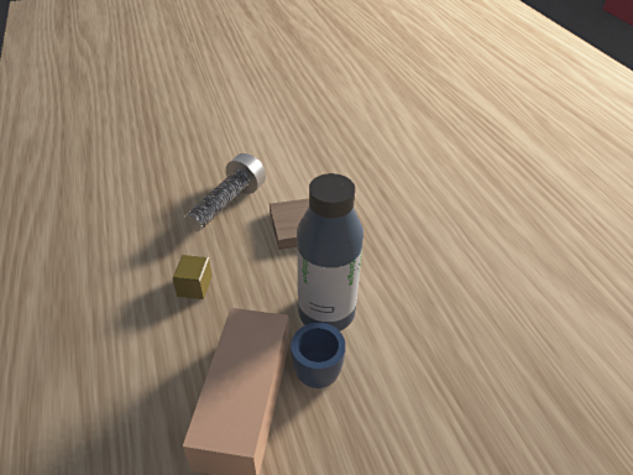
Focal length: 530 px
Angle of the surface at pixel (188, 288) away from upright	0 degrees
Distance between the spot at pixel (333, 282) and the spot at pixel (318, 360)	6.2 cm
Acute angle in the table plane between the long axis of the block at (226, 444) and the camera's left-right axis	81 degrees
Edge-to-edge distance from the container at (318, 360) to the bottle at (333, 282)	1.3 cm
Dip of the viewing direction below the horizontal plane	44 degrees
